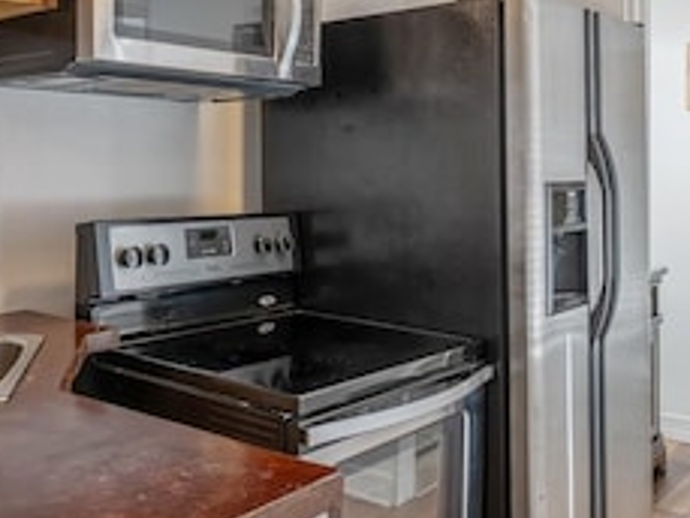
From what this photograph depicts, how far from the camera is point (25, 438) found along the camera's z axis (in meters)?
1.09

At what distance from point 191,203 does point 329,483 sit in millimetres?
1549

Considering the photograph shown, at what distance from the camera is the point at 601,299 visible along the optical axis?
2510mm

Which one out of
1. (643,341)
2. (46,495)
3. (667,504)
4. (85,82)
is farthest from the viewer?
(667,504)

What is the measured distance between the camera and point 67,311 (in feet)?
6.91

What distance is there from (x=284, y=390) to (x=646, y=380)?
148 centimetres

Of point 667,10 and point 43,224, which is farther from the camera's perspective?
point 667,10

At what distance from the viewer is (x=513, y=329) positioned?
7.15ft

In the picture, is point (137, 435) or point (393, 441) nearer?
point (137, 435)

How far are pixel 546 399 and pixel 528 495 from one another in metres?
0.22

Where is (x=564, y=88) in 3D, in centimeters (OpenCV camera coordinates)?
(53, -43, 225)

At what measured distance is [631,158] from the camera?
2.68 meters

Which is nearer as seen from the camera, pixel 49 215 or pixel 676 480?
pixel 49 215

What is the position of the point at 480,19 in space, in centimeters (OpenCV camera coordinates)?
(31, -59, 214)

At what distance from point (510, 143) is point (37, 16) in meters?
1.13

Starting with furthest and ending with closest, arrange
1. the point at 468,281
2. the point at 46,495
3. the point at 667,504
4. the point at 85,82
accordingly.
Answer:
the point at 667,504, the point at 468,281, the point at 85,82, the point at 46,495

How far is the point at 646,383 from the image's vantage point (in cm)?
277

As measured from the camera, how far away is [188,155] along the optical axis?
2.43 metres

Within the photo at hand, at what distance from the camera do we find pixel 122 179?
223 centimetres

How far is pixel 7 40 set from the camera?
1681 mm

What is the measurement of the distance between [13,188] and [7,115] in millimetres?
173

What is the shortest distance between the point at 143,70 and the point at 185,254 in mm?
616

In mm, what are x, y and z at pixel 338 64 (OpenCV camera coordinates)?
(-26, -545, 2390)
